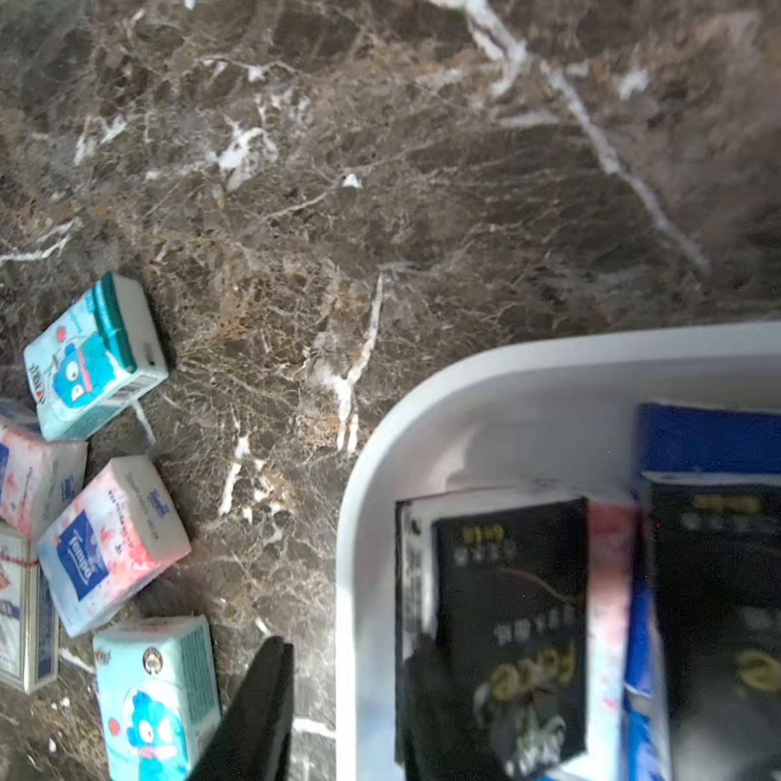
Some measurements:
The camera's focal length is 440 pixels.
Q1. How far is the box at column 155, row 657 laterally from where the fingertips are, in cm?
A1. 8.3 left

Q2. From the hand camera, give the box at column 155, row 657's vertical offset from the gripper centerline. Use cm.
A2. 9.3 down

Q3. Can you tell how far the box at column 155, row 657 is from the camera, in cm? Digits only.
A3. 19.3

